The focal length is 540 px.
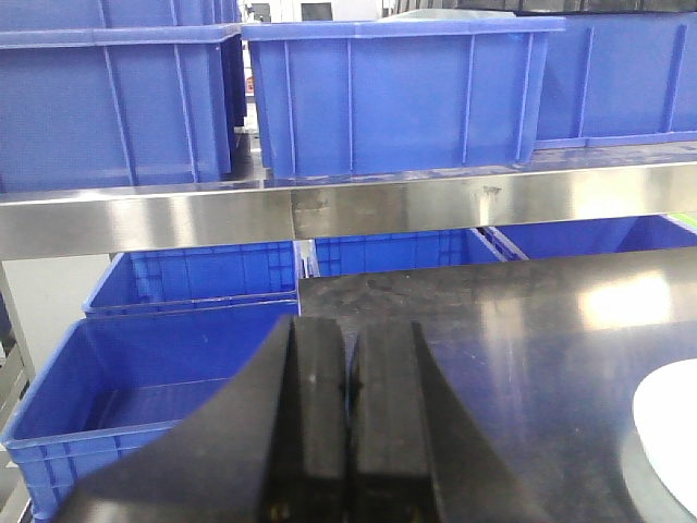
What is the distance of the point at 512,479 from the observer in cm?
7.1

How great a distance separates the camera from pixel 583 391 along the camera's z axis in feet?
1.325

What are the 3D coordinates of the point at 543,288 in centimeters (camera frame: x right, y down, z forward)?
(22.2, 5.6, 57.6)

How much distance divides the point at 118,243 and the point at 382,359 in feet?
1.737

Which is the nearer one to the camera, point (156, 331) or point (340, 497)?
point (340, 497)

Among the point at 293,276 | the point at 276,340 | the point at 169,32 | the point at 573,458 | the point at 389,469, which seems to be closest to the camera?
the point at 389,469

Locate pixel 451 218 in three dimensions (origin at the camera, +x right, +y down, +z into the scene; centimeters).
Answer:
(11.9, -1.8, 55.6)

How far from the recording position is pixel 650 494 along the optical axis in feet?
1.032

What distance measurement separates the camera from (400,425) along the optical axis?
3.22 inches

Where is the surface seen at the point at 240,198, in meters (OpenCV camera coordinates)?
(-0.099, -0.038, 0.553)

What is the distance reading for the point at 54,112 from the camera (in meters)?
0.539

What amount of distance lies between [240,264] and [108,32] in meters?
0.887

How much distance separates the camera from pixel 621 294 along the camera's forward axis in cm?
55.0

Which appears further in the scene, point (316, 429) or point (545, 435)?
point (545, 435)

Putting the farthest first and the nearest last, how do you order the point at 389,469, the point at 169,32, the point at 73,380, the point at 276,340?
the point at 73,380 → the point at 169,32 → the point at 276,340 → the point at 389,469

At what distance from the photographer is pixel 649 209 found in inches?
22.73

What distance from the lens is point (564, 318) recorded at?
50.6 cm

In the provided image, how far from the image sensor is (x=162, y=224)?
1.822 feet

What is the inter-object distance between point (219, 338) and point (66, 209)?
80.7 centimetres

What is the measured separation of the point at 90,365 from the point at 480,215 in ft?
3.278

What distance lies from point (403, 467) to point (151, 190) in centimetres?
52.9

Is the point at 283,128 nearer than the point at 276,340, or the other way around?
the point at 276,340

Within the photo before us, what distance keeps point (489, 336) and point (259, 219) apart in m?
0.249
